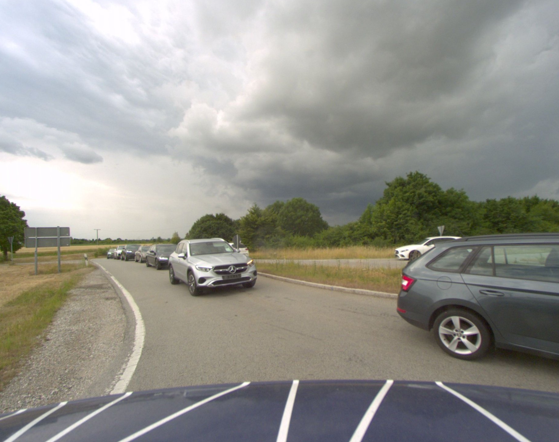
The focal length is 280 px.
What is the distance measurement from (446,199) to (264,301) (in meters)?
34.6

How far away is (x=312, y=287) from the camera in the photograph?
8163 mm

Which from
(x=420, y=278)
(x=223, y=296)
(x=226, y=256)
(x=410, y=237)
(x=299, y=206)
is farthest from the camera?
(x=299, y=206)

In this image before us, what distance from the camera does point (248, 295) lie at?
8.17 metres

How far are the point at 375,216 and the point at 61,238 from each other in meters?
29.6

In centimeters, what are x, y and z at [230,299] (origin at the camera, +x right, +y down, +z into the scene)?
(-135, 222, 782)

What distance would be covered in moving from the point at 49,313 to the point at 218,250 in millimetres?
4551

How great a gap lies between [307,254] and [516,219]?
2785cm

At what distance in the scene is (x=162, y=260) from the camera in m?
16.0

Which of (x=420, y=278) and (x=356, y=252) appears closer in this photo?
(x=420, y=278)

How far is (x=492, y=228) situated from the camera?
33.5 meters

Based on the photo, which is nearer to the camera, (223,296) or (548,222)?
(223,296)

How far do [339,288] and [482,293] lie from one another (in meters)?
4.82

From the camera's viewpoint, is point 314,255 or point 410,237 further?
point 410,237

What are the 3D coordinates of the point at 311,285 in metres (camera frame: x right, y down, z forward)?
(1.03, 1.98, 8.39)

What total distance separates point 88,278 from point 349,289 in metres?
13.5

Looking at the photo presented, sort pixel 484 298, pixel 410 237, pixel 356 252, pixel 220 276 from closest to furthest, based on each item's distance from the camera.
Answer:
pixel 484 298, pixel 220 276, pixel 356 252, pixel 410 237

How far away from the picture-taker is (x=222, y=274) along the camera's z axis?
775cm

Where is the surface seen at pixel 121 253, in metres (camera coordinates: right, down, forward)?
(-17.75, 3.73, 32.61)

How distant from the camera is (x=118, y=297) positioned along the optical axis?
9.32 meters

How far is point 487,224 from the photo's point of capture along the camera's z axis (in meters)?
32.1

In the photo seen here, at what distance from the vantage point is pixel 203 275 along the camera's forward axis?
7.69 metres

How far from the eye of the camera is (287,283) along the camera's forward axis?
9.22 meters
